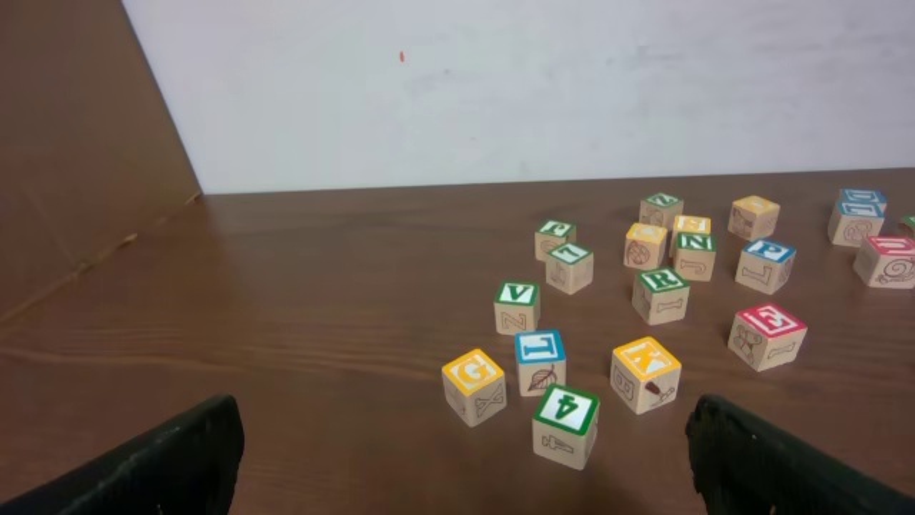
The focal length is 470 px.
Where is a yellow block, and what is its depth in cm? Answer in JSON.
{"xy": [472, 386], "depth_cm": 28.0}
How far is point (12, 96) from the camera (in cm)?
46.3
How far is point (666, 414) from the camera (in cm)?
28.3
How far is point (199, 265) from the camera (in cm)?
51.3
